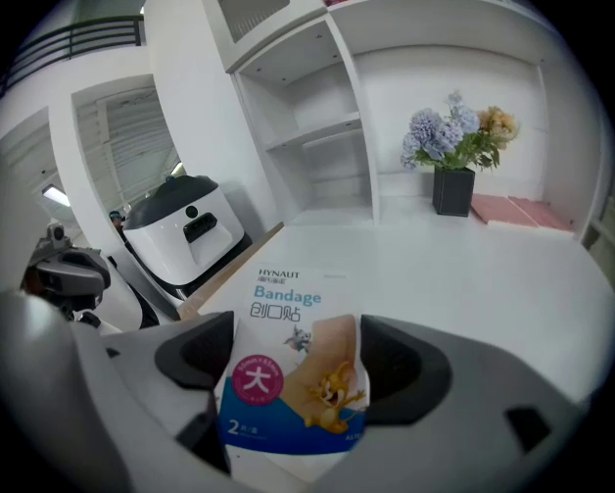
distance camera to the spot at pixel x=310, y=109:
17 inches.
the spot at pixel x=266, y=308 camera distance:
4 inches.
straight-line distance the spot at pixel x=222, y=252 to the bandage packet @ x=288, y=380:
29 inches.
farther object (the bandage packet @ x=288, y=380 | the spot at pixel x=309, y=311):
The spot at pixel x=309, y=311.
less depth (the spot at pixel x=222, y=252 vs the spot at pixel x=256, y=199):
The spot at pixel x=222, y=252.
